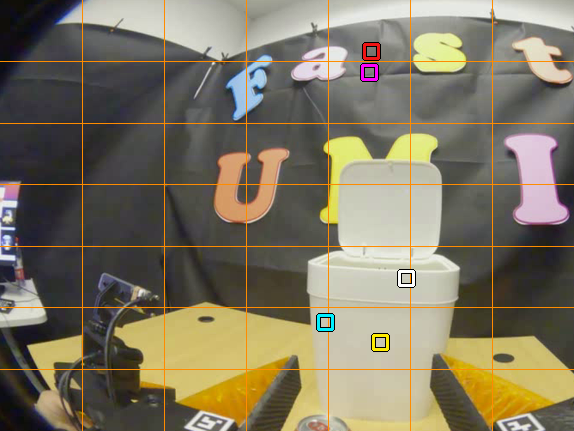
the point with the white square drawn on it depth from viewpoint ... 11 inches
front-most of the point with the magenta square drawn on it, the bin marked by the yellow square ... the bin marked by the yellow square
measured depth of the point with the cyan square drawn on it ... 13 inches
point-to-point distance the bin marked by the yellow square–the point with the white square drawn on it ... 4 inches
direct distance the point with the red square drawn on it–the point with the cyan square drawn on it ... 40 inches
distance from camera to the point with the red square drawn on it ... 33 inches
